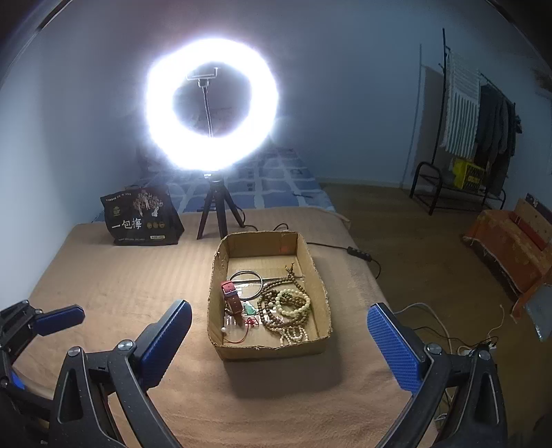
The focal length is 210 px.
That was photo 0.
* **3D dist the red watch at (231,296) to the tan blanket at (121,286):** 29.5 cm
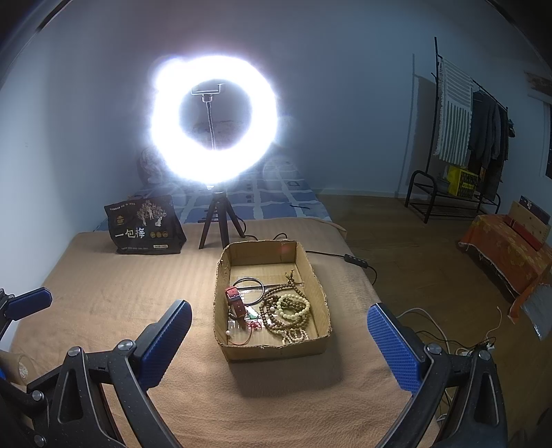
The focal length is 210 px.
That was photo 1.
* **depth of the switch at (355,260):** 53.3 cm
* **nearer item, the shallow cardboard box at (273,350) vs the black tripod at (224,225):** the shallow cardboard box
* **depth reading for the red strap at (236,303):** 34.0 cm
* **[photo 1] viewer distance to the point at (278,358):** 30.0 cm
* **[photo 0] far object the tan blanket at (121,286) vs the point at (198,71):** the tan blanket at (121,286)
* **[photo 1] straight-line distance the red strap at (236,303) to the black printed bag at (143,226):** 37.7 cm
